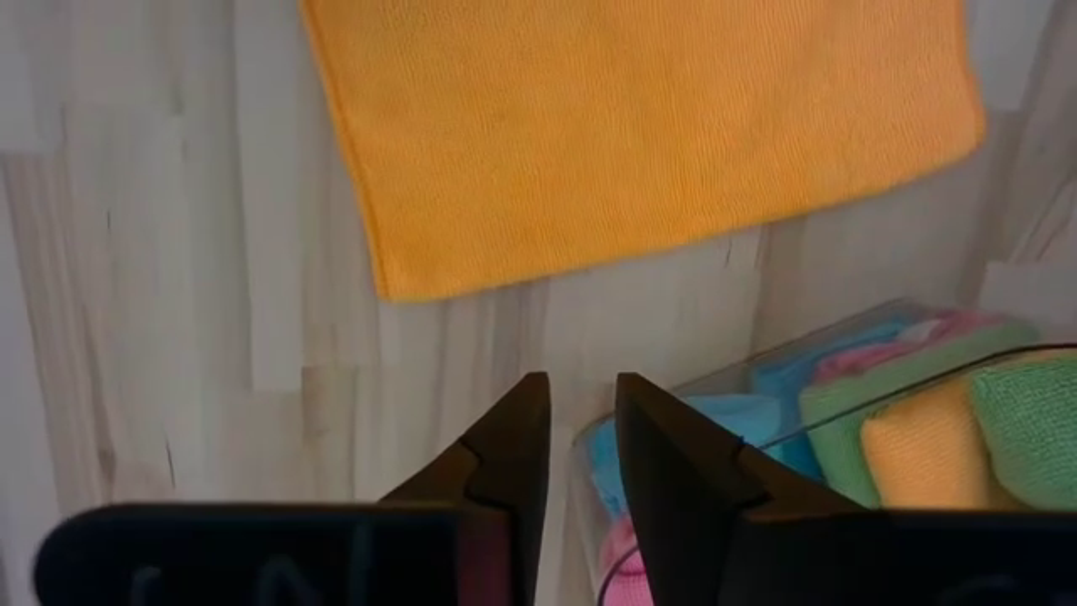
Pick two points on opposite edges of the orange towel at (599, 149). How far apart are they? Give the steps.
True size: about 30.6 cm
Edges: (344, 149), (971, 149)
Size in the image = 971 - 344 = 627 px
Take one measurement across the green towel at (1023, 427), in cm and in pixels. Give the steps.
True size: about 5.0 cm
Edges: (1023, 362), (1023, 500)
Size in the image = 500 - 362 = 138 px
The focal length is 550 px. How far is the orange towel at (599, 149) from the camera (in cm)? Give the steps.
Distance from the camera = focal length * true size / size in the image = 550 * 30.6 / 627 = 26.8 cm
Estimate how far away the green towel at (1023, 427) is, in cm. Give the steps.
Distance from the camera = focal length * true size / size in the image = 550 * 5.0 / 138 = 19.9 cm
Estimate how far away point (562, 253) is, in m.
0.259
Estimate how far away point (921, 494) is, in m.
0.215
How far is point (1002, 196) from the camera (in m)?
0.300
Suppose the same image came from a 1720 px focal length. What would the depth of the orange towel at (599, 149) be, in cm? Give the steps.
Distance from the camera = focal length * true size / size in the image = 1720 * 30.6 / 627 = 83.9 cm
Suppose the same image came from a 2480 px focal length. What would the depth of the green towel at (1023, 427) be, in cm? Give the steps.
Distance from the camera = focal length * true size / size in the image = 2480 * 5.0 / 138 = 89.9 cm
